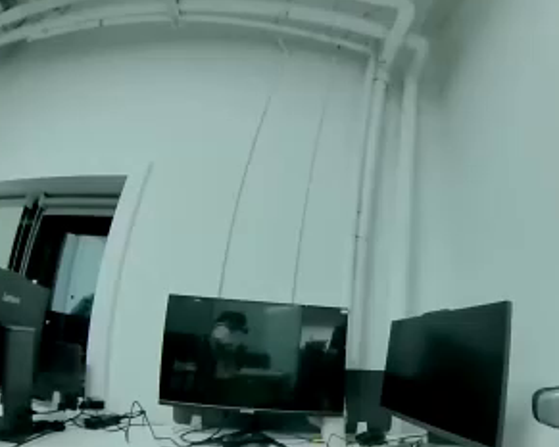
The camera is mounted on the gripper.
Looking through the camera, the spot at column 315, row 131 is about 157.7 cm away.
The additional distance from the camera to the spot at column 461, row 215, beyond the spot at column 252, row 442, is 35.6 cm.
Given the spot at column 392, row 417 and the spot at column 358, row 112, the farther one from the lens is the spot at column 358, row 112.
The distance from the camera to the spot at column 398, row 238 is 120.7 cm.
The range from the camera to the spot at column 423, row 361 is 65.6 cm.
